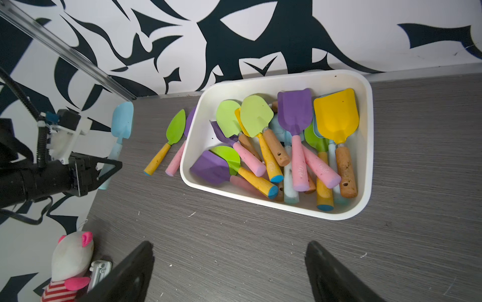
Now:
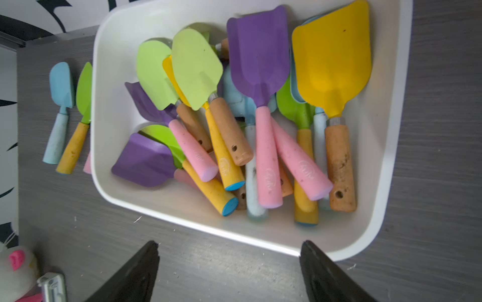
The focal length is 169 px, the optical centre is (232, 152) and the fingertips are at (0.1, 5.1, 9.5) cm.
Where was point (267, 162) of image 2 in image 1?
[299, 162]
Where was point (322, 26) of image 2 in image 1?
[330, 98]
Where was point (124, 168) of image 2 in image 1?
[197, 170]
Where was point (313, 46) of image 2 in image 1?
[326, 108]
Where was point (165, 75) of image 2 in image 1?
[234, 118]
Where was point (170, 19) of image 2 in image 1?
[243, 90]
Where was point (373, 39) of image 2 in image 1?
[358, 106]
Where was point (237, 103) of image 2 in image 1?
[280, 134]
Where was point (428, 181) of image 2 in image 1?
[410, 190]
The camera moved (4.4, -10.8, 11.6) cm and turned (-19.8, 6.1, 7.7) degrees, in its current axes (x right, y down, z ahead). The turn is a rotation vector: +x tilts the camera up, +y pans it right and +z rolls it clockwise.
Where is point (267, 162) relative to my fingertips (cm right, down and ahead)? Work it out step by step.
Match in image 1: (299, 162)
Lens distortion: small
Without the rotation = (299, 162) rotated by (19.8, -6.1, -7.7) degrees = (278, 95)
Shift in y = 95 - 162 = -67 px
Pixels from centre = 95 - 152 = -57 px
Depth = (focal length * move down - pixels from centre * move ahead) / shift = (169 * (-10.8) - (-57) * 11.6) / (-67) = (-1825.2 - (-661.2)) / (-67) = -1164 / (-67) = 17.4 cm
Right of the camera = (x - centre x) * depth / focal length = (267 - 232) * 17.4 / 169 = 3.6 cm
Down from the camera = (y - centre y) * depth / focal length = (162 - 152) * 17.4 / 169 = 1.0 cm
Offset = (right, down, depth) - fingertips = (3.6, 1.0, 17.4) - (0.1, 5.1, 9.5) = (3.5, -4.1, 7.9) cm
Would closing now pinch that exact spot? no
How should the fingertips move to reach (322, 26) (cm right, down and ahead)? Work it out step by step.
Match in image 1: (330, 98)
Lens distortion: small, but non-square pixels can throw off triangulation
Depth ≈ 16.4 cm
Right of the camera ≈ 8.9 cm
Down from the camera ≈ -11.5 cm
Offset = (right, down, depth) - fingertips = (8.9, -11.5, 16.4) - (0.1, 5.1, 9.5) = (8.8, -16.6, 6.9) cm
Would closing now pinch that exact spot? no
